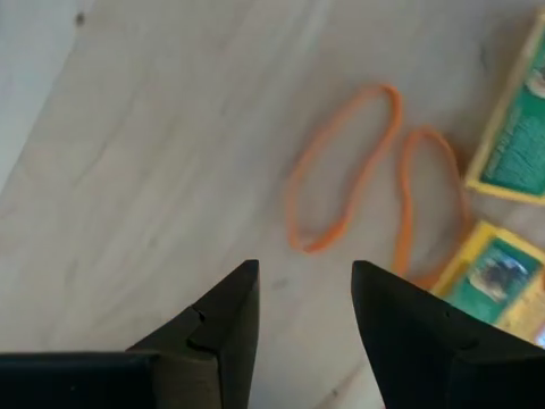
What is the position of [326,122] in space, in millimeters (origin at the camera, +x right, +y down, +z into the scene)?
(22, -33, 150)

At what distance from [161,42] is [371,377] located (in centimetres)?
19.3

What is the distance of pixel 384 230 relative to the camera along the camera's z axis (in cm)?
16.9

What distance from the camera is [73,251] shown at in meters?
0.164

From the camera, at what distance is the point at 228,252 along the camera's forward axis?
169 millimetres

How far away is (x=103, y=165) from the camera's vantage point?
0.152 meters

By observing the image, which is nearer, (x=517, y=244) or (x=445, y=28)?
(x=445, y=28)

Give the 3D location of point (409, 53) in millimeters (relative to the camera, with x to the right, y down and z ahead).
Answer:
(53, -58, 142)

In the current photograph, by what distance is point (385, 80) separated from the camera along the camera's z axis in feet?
0.477

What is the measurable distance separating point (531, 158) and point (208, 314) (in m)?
0.146

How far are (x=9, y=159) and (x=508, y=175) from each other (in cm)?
20.5

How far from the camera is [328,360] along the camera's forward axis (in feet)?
0.638

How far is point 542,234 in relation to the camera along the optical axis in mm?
172

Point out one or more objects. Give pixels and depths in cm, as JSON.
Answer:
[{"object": "wooden counter", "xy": [77, 170], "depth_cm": 15.2}]

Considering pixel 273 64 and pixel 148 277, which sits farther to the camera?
pixel 148 277

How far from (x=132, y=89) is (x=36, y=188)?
0.195 ft

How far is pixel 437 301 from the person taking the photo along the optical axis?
78 mm

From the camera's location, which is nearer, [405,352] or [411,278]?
[405,352]
